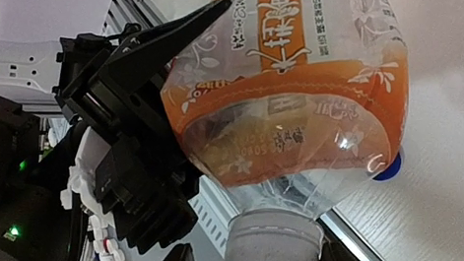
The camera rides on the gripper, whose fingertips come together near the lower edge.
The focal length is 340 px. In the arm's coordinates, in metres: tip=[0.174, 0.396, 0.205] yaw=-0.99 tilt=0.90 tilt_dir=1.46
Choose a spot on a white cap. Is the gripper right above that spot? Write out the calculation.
White cap: pixel (274, 244)
Spot straight below the gripper: (256, 259)
Offset right in the image: about 0.008 m
Offset up in the image: about 0.007 m
Image right, in the arm's axes = (cos(yaw), sin(yaw)) = (cos(-0.99), sin(-0.99)) = (0.549, -0.836)
Image up, in the arm's axes = (-sin(yaw), cos(yaw)) = (0.836, 0.549)
Move = offset right * image right + offset up * image up = 0.008 * (0.549, -0.836) + 0.007 * (0.836, 0.549) = (0.010, -0.003) m
Goal = tip + move = (0.174, 0.396) + (0.010, -0.003) = (0.184, 0.393) m
Length of the move = sqrt(0.010^2 + (-0.003)^2) = 0.010 m
Lined up (within 0.02 m)? 0.010 < 0.02, so yes
